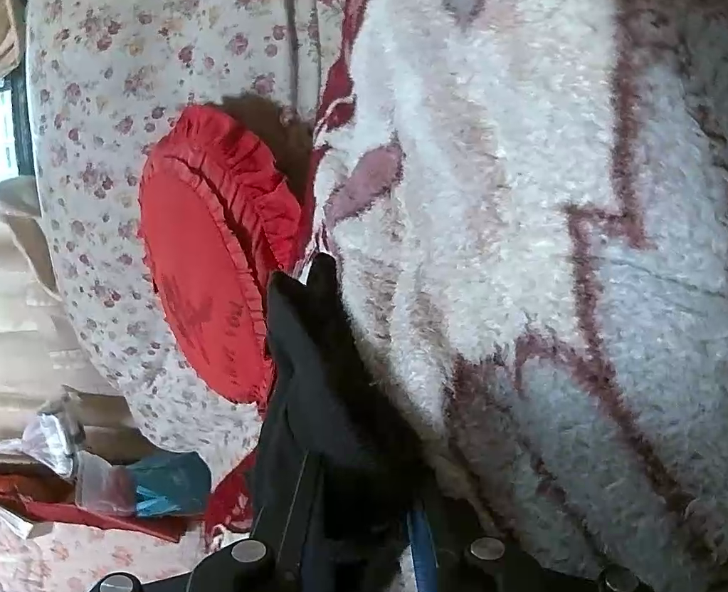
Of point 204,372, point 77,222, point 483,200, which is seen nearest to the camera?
point 483,200

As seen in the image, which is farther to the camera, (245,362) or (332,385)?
(245,362)

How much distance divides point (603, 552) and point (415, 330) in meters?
0.072

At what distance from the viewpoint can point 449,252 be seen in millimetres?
105

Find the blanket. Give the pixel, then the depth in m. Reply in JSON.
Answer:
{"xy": [642, 249], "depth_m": 0.055}

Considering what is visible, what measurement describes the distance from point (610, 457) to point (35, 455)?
5.496ft

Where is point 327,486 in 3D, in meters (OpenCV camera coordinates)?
(-0.010, 0.052, 0.112)

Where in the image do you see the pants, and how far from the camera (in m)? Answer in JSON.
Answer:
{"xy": [335, 405], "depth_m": 0.120}

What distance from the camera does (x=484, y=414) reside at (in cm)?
9.3

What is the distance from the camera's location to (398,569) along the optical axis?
0.122 m

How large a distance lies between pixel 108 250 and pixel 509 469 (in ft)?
2.557

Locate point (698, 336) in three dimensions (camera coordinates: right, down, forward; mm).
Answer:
(46, 4, 48)

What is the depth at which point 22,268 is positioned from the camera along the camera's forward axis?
86.4 cm

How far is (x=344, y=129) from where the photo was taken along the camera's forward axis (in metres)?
0.191

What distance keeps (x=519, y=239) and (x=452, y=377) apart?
0.127 ft

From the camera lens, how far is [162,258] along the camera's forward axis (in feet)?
1.721

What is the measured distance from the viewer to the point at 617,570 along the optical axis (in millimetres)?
57

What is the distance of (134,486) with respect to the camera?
1085mm

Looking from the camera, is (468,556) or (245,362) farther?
(245,362)
